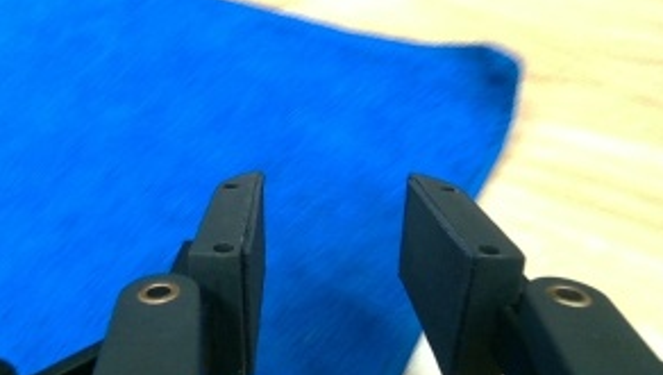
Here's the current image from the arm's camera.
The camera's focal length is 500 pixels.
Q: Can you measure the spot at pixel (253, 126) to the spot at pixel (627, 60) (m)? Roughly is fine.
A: ~0.14 m
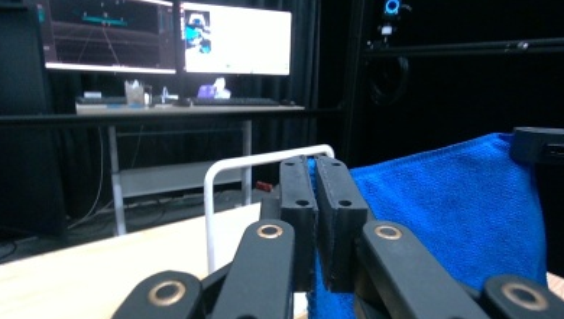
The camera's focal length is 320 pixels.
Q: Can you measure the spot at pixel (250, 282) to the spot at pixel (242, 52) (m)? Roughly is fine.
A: ~1.82 m
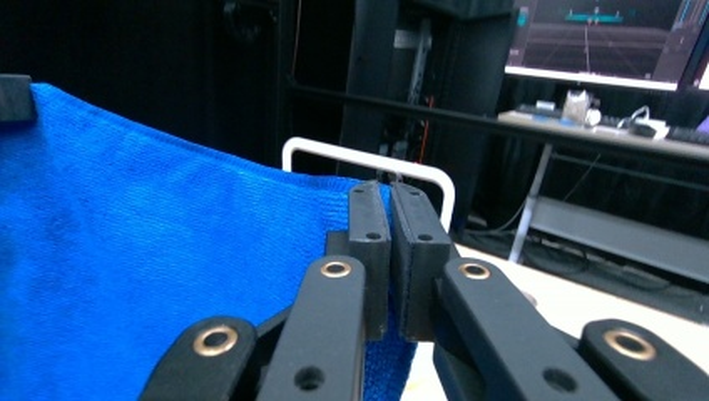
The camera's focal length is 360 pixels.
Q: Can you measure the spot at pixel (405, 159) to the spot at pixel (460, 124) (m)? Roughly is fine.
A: ~1.02 m
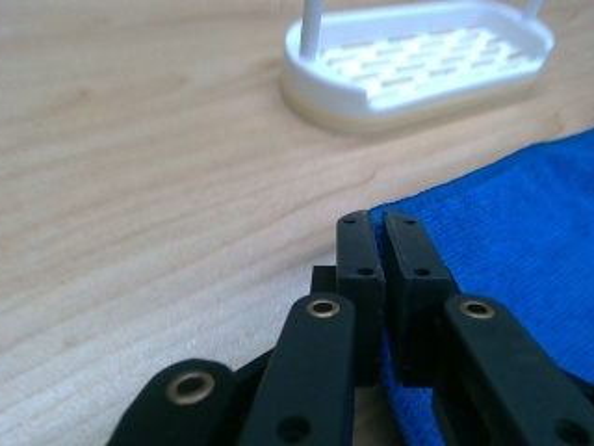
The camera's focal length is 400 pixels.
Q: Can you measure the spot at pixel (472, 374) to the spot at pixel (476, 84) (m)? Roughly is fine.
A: ~0.18 m
